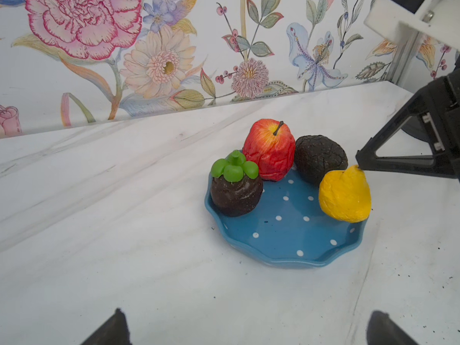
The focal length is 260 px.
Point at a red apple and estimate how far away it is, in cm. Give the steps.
Position in the image: (269, 146)
Endpoints: (243, 146), (293, 152)
Size in the image = √((293 - 243)² + (152 - 146)²) = 50 px
Real size ≈ 6.2 cm
Depth = focal length · real size / size in the image = 260 · 6.2 / 50 = 32.2 cm
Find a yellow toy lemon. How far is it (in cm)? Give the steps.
Position in the image: (343, 186)
Endpoints: (338, 170), (350, 222)
Size in the image = √((350 - 338)² + (222 - 170)²) = 53 px
Real size ≈ 5.3 cm
Depth = focal length · real size / size in the image = 260 · 5.3 / 53 = 26.0 cm
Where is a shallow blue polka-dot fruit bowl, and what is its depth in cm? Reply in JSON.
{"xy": [287, 234], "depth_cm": 28.5}
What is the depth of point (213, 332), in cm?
21.7
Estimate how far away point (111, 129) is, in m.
0.43
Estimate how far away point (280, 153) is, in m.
0.31
